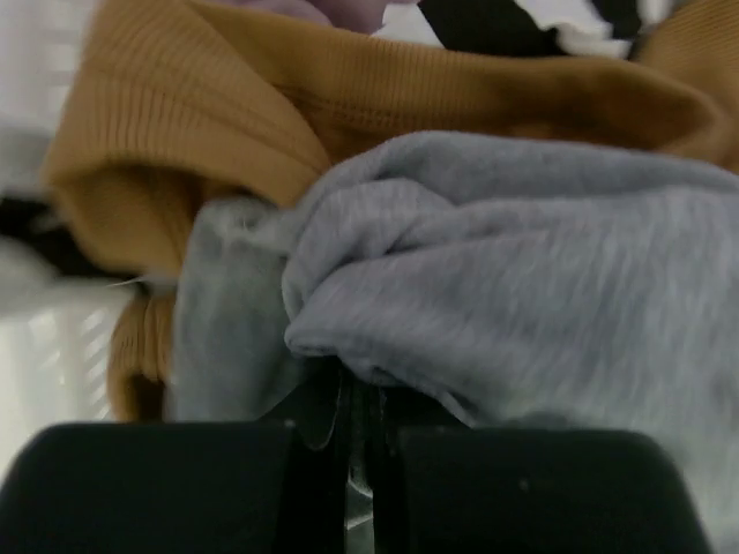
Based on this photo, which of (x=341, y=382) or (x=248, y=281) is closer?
(x=341, y=382)

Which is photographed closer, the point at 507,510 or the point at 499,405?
the point at 507,510

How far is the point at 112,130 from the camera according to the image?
114 mm

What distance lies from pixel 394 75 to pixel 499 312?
8.3 cm

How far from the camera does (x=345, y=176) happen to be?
0.388 feet

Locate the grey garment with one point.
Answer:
[520,266]

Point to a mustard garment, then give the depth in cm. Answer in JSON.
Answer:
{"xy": [231, 104], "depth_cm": 12.0}

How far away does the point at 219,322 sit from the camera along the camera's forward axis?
0.12 meters

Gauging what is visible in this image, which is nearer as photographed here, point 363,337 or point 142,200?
point 363,337

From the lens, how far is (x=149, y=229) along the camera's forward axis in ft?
0.46

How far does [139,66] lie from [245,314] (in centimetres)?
7.0

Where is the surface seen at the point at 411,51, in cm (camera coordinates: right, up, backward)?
(1.2, 6.8, -13.2)

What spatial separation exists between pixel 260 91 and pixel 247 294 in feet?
0.19

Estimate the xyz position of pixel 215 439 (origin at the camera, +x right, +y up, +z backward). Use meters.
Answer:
(-0.012, -0.012, -0.033)

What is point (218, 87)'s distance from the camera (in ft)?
0.39

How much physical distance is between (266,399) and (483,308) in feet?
0.21

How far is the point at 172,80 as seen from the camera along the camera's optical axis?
116mm

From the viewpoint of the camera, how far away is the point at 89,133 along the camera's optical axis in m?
0.11

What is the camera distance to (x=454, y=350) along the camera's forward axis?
8.9cm
